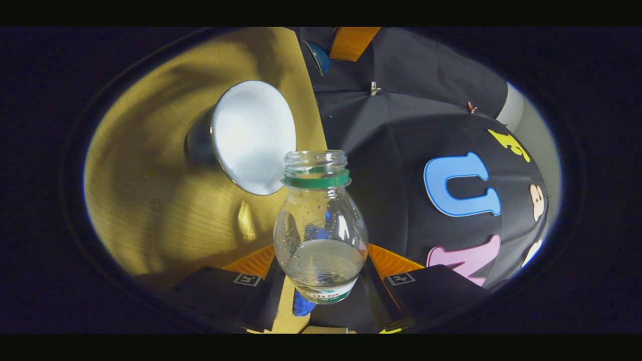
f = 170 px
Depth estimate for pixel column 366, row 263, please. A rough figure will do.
~4 in

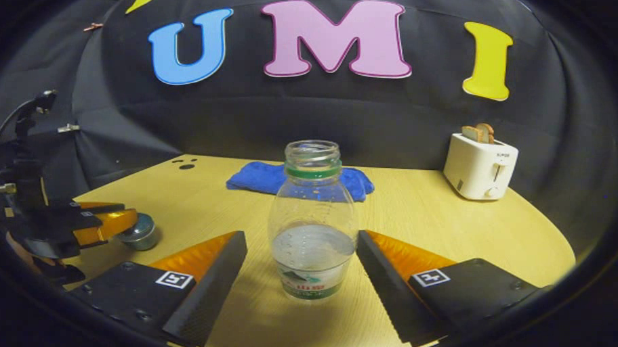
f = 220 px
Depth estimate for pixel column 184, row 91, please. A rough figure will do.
~22 in

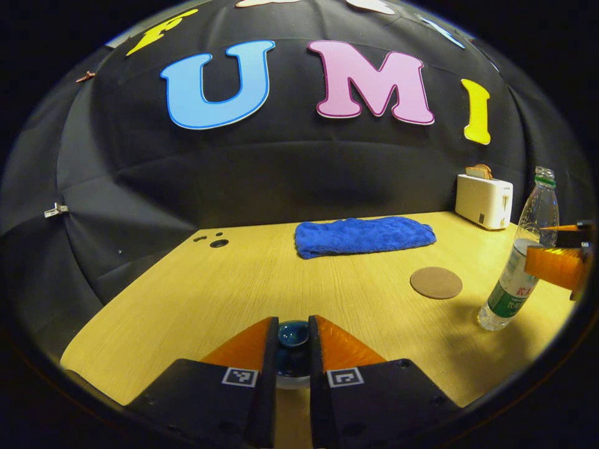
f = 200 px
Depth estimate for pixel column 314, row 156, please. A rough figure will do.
~19 in

